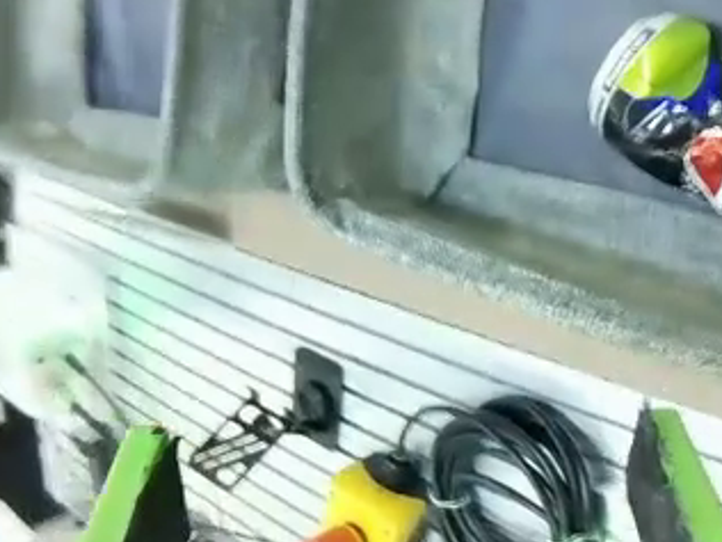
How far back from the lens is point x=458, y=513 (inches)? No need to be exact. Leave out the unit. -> 24
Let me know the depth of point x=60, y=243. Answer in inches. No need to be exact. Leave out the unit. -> 38
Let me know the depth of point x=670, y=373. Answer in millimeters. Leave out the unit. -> 353
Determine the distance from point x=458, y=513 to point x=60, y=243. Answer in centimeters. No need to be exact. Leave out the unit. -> 60
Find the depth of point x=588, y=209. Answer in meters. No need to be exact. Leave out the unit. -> 0.35
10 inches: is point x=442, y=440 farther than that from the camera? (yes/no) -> Yes
